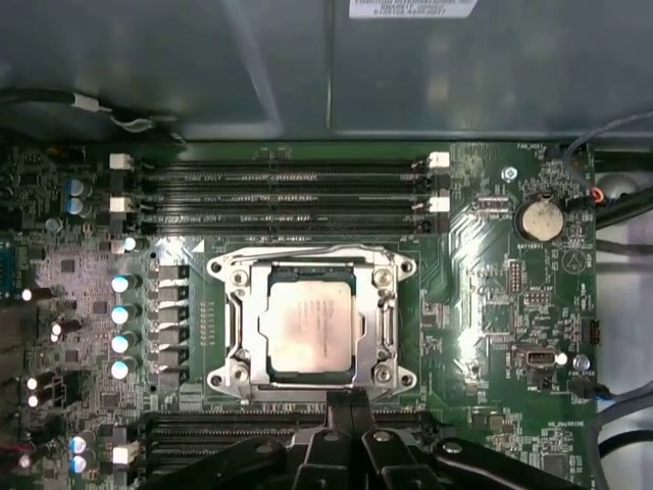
Euclidean the green board at pixel 490,287–the chip at pixel 308,329 (centimeters) = 9
the point at 563,349 distance from lens (centimeters) = 20
the chip at pixel 308,329 distance from lens (centimeters) = 19
dist the point at 132,364 to the point at 531,202 (centimeters) = 21
measured depth of the green board at pixel 490,287 (centimeters) = 20
the point at 531,202 depth estimate (centimeters) = 20
range to the point at 623,362 (centimeters) = 21
